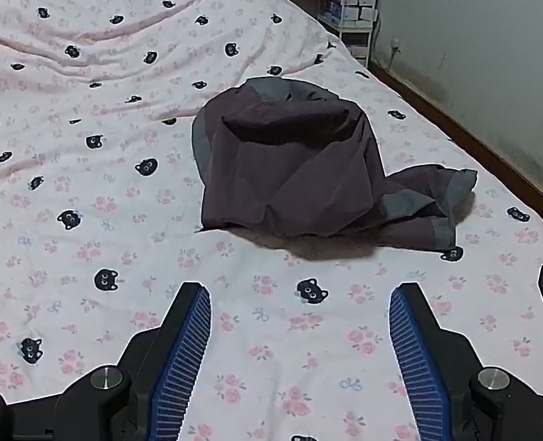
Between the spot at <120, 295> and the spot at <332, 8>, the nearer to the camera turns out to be the spot at <120, 295>.
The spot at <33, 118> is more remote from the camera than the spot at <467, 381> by 64.4 centimetres.
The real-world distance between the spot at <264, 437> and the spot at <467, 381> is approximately 28.5 centimetres.
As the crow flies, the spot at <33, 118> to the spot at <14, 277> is 40.6 centimetres.
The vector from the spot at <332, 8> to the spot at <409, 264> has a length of 189.9 centimetres.
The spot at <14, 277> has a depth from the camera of 44.6 centimetres.
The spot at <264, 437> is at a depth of 32.3 centimetres.
